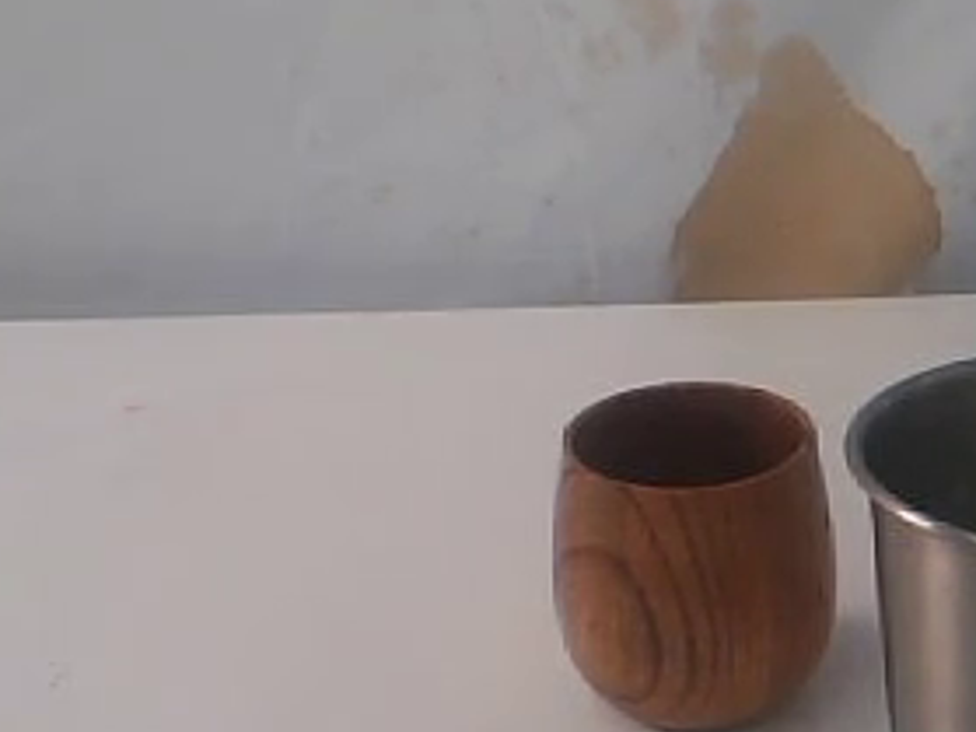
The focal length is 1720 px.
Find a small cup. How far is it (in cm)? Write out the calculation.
Pixel: (694, 572)
Opposite edges: (694, 383), (694, 730)
Size in the image = 730 - 383 = 347 px
Real size ~ 8.8 cm
Depth = focal length * real size / size in the image = 1720 * 8.8 / 347 = 43.6 cm
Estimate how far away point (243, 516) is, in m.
0.577
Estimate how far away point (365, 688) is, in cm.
47.8
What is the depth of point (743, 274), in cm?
75.3
